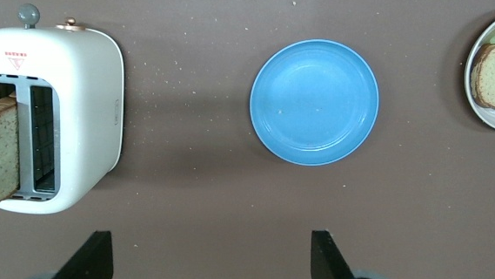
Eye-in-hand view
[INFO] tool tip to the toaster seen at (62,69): 29.4 cm.
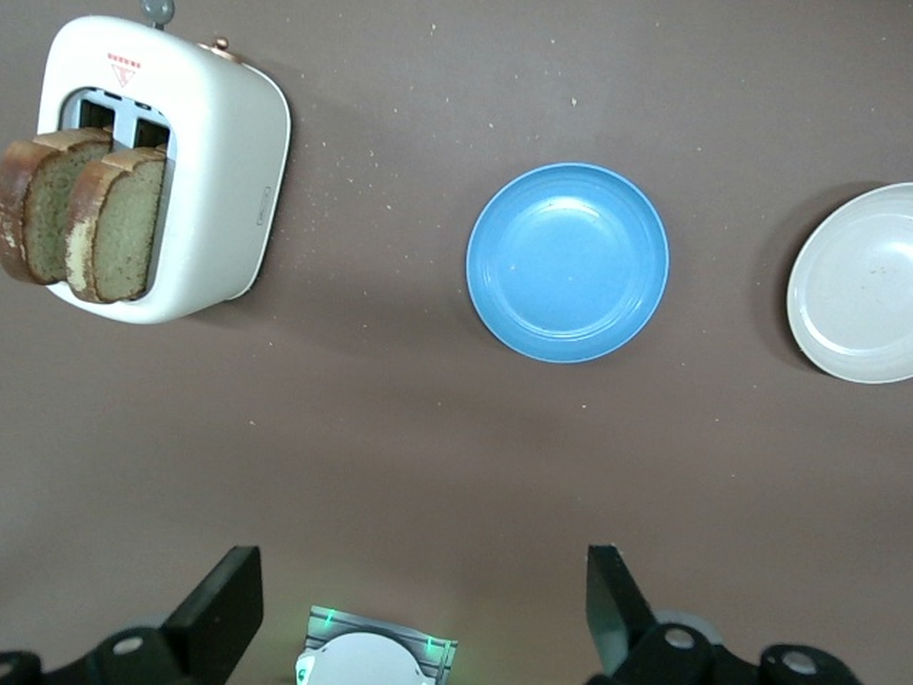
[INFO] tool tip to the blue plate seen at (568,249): 44.3 cm.
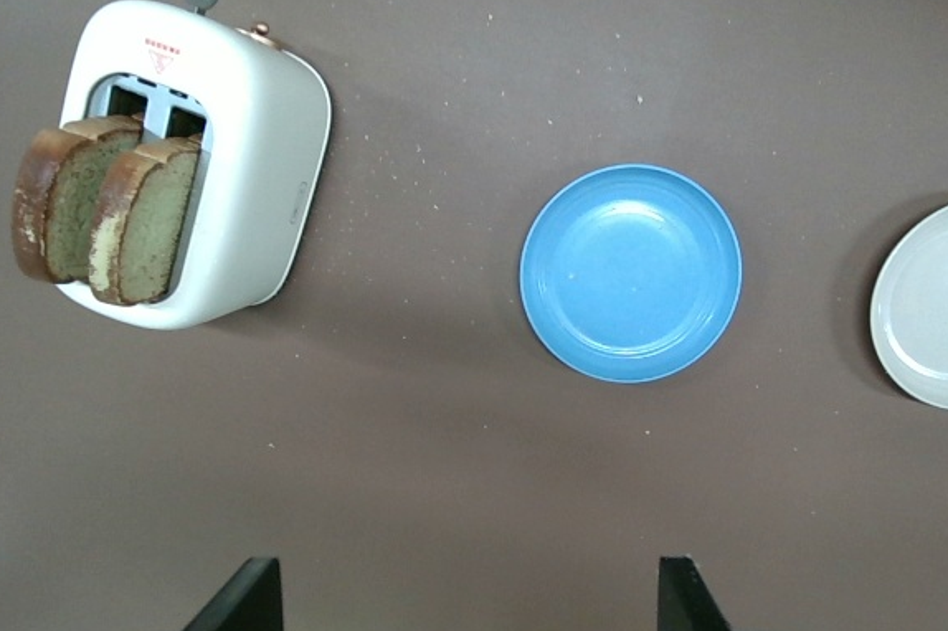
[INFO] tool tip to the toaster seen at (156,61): 41.4 cm.
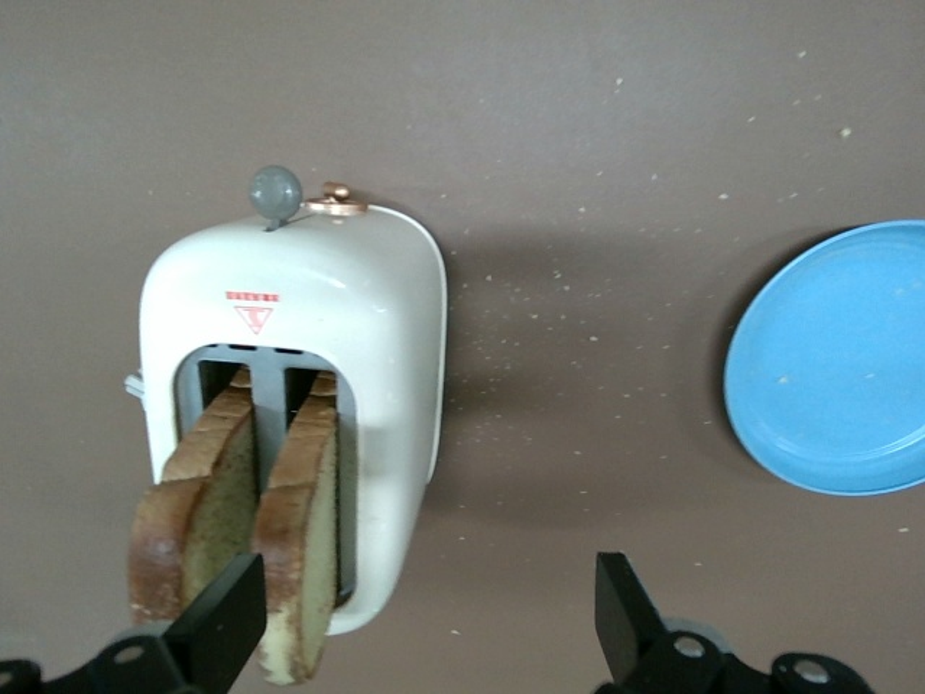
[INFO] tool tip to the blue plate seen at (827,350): 35.6 cm.
